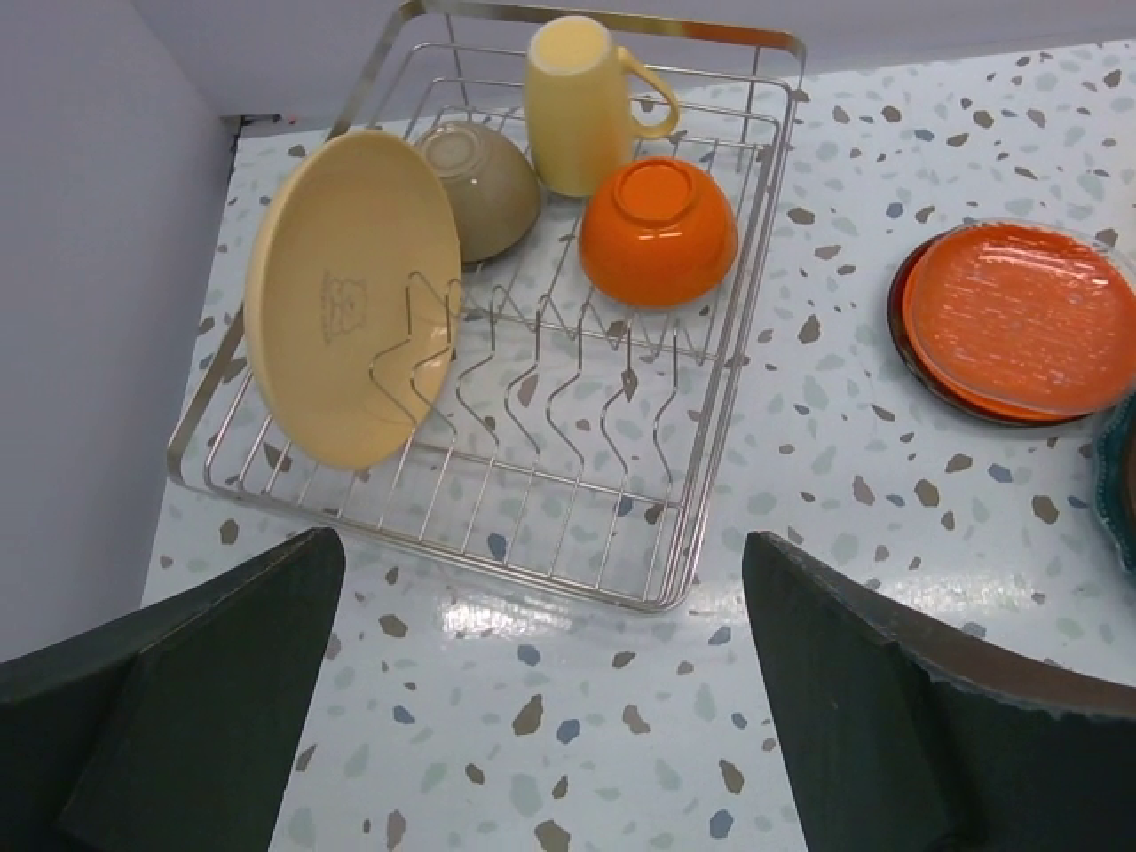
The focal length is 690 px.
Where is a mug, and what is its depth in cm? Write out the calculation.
Position in the image: (581, 123)
Edge pixels: (530, 139), (634, 58)
Apparent span = sqrt((634 - 530)**2 + (139 - 58)**2) = 132 px
Actual span ~ 9.1 cm
Depth = focal length * actual span / apparent span = 690 * 9.1 / 132 = 47.6 cm
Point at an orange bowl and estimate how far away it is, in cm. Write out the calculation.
Position in the image: (661, 229)
Edge pixels: (581, 232), (735, 232)
Apparent span = 735 - 581 = 154 px
Actual span ~ 10.7 cm
Depth = focal length * actual span / apparent span = 690 * 10.7 / 154 = 47.9 cm
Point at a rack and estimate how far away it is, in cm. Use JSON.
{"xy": [558, 469], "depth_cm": 48.1}
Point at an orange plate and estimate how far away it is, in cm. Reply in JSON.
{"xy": [1019, 311], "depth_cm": 46.8}
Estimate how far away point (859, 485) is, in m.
0.453
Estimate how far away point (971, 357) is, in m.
0.459
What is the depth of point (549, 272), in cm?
54.4
